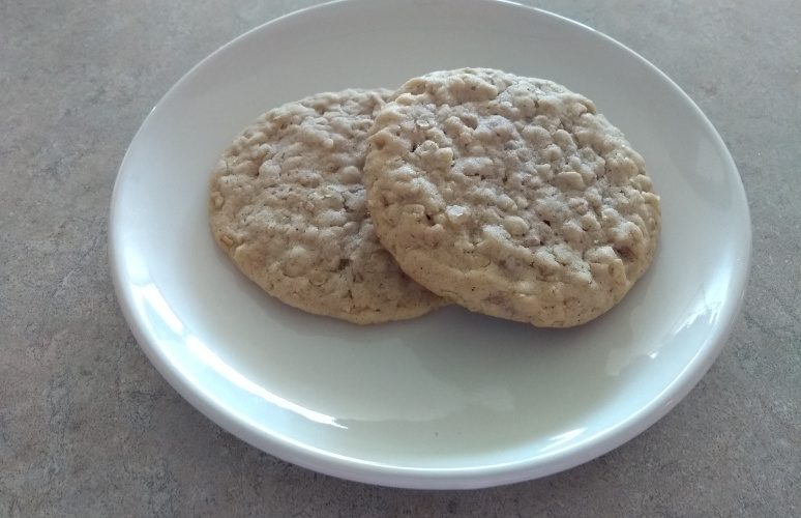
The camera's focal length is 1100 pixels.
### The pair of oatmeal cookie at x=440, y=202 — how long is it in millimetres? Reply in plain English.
Approximately 125 mm.

